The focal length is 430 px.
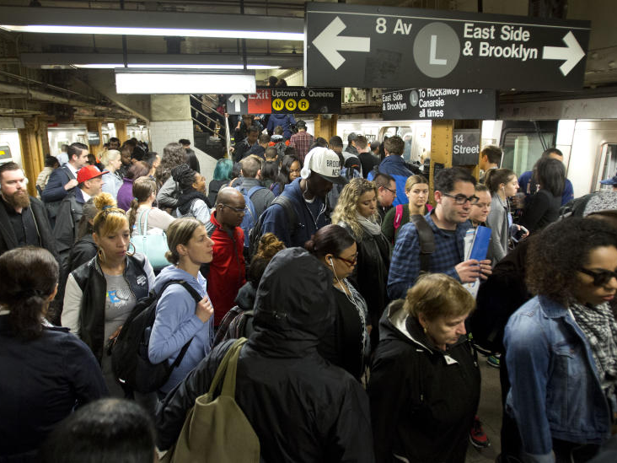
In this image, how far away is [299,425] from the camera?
59.9 inches

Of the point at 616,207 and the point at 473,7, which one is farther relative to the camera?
the point at 473,7

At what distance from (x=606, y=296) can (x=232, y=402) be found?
1.64 m

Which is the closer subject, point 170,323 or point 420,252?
point 170,323

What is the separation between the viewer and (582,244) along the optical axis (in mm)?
1905

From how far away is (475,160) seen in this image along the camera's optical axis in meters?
6.40

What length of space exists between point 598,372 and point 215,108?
51.7 feet

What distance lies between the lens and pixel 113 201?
140 inches

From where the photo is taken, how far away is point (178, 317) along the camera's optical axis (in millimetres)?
2258

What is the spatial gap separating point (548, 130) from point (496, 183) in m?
3.30

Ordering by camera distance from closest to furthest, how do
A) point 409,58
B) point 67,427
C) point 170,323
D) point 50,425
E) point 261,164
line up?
point 67,427, point 50,425, point 170,323, point 409,58, point 261,164

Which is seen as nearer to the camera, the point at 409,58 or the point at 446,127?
the point at 409,58

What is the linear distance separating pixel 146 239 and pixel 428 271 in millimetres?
2262

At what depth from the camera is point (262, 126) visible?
14768 mm

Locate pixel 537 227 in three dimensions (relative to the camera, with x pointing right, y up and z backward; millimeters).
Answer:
(2595, 48, -4957)

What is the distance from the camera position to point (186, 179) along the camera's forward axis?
15.6 feet

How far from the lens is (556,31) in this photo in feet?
10.8

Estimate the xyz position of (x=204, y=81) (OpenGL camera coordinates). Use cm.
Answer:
(-129, 186, -528)

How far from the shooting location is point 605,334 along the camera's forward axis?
1.95 m

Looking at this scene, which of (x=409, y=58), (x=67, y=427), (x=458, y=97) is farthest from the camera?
(x=458, y=97)

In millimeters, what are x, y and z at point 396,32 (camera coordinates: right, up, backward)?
(600, 1362, -2960)

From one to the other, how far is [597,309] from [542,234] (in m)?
0.41

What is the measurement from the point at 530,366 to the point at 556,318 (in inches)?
9.3
